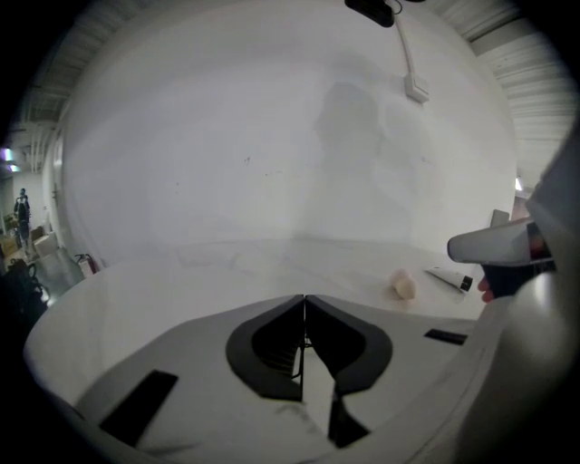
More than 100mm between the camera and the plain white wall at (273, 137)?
Yep
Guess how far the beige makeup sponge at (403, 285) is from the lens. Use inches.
Roughly 7.1in
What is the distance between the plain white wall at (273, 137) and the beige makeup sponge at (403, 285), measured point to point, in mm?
Roughly 433mm
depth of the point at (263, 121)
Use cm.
Roughly 30.0cm
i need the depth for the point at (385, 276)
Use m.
Roughly 0.240m
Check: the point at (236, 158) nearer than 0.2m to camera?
Nope
